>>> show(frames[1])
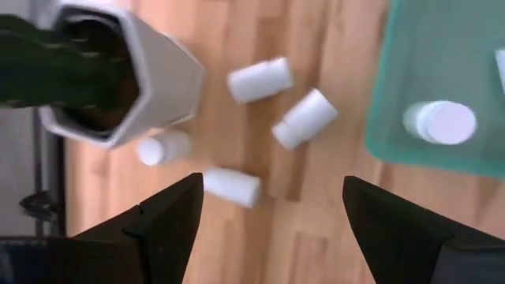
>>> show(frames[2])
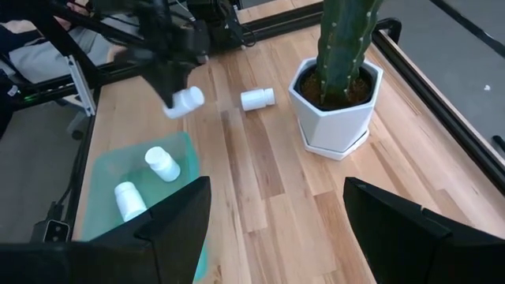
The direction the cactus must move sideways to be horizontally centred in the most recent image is left.
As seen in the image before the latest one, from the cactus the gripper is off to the right.
